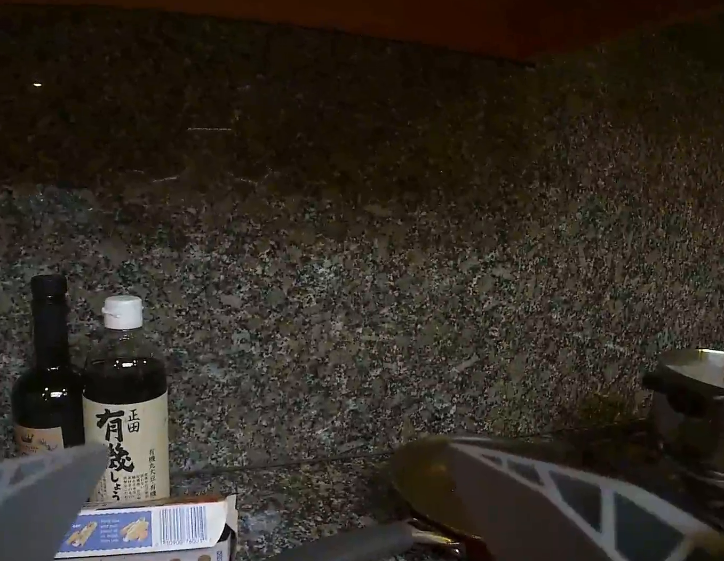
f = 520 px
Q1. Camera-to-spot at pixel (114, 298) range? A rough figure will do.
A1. 15 in

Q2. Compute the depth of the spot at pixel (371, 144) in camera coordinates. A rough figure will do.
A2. 21 in

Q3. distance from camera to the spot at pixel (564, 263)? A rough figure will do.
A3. 27 in

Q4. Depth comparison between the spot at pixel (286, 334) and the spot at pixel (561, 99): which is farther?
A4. The spot at pixel (561, 99)

